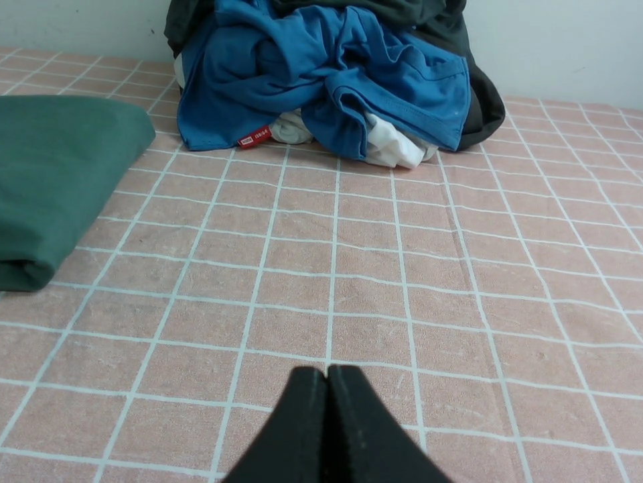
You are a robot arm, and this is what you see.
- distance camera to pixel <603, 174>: 59.6 cm
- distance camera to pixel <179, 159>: 52.4 cm
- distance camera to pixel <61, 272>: 37.5 cm
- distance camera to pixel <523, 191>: 54.5 cm
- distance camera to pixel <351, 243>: 44.1 cm
